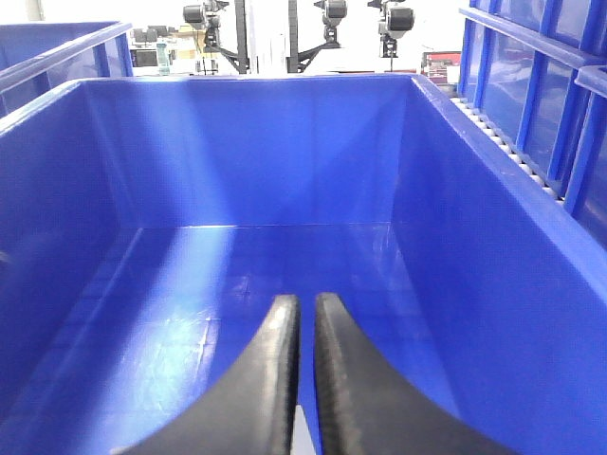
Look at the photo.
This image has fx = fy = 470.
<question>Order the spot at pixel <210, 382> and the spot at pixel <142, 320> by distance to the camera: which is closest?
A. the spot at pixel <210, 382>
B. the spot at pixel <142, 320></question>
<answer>A. the spot at pixel <210, 382></answer>
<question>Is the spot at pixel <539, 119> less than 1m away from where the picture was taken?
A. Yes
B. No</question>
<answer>A. Yes</answer>
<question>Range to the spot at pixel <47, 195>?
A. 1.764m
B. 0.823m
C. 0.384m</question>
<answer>C. 0.384m</answer>
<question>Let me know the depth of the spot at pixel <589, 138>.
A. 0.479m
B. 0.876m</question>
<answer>A. 0.479m</answer>
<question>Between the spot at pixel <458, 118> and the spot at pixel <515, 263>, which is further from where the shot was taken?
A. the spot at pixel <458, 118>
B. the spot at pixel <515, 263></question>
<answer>A. the spot at pixel <458, 118></answer>
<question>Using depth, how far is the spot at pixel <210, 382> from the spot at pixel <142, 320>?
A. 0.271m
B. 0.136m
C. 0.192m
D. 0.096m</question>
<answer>D. 0.096m</answer>
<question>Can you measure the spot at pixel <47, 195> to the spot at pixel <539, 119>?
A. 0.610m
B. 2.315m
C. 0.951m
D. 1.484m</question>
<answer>A. 0.610m</answer>
